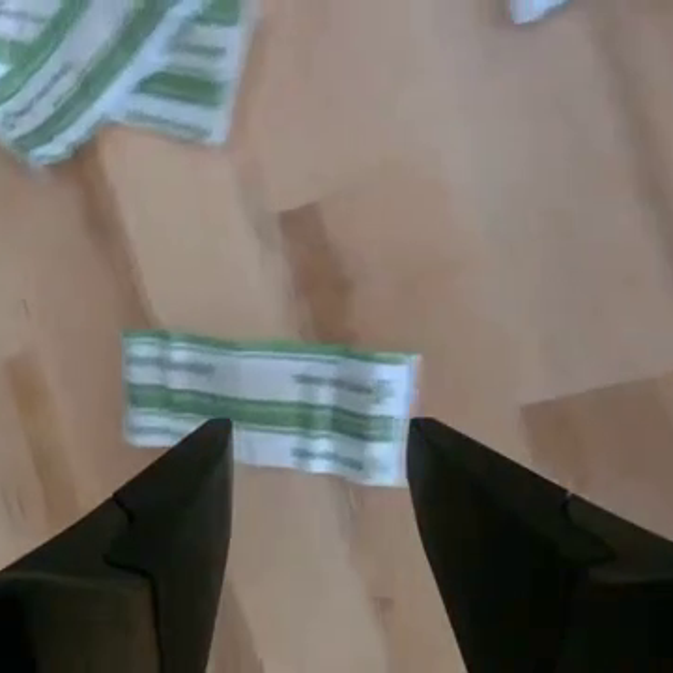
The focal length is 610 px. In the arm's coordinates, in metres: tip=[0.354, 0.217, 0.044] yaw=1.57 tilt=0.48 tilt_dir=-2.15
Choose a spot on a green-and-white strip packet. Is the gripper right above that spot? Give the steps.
Green-and-white strip packet: at (316, 400)
Going straight down, the gripper lands at: (386, 395)
Error right in the image ≈ -0.018 m
Error up in the image ≈ -0.002 m
Image right, in the arm's axes = (cos(yaw), sin(yaw)) = (cos(1.57), sin(1.57)) = (0.001, 1.000)
Image up, in the arm's axes = (-sin(yaw), cos(yaw)) = (-1.000, 0.001)
Move = error right · image right + error up · image up = -0.018 · (0.001, 1.000) + (-0.002) · (-1.000, 0.001) = (0.002, -0.018) m
Target = tip + move = (0.354, 0.217) + (0.002, -0.018) = (0.356, 0.199) m
Length of the move = √(0.002² + (-0.018)²) = 0.018 m
Lined up (within 0.02 m)? 0.018 < 0.02, so yes
